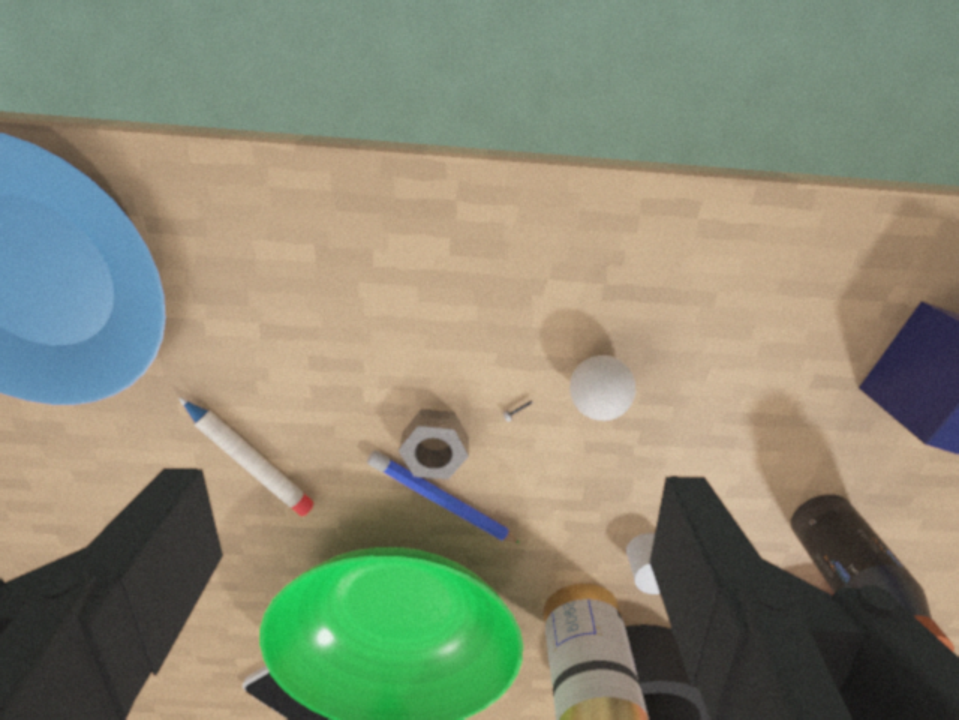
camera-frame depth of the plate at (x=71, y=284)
Somewhere near 0.327 meters.

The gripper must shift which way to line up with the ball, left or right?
Right, as far as I can tell.

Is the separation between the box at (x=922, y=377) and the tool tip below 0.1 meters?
No

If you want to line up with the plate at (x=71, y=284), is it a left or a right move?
Confirmed: left.

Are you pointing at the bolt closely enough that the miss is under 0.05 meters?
No

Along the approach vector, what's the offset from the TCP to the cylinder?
The cylinder is 0.209 meters ahead.

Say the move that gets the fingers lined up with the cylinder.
Move the gripper 0.119 meters right and 0.221 meters down.

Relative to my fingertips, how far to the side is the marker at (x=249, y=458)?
0.142 meters left, more or less.

